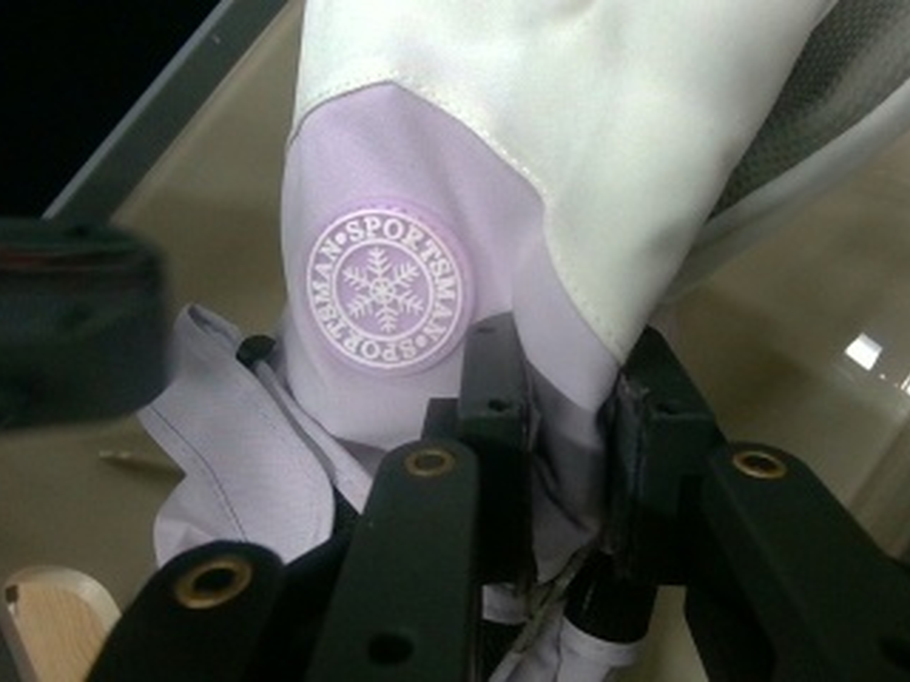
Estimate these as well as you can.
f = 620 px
**Hey, how wide's the round snowflake badge at pixel (x=388, y=291)?**
around 2.3 cm

**Determine the distance from the glove at pixel (x=564, y=470) to the round snowflake badge at pixel (x=388, y=291).**
around 3.6 cm

**How far is the glove at pixel (x=564, y=470) from me, looking through this camera?**
around 8.8 cm

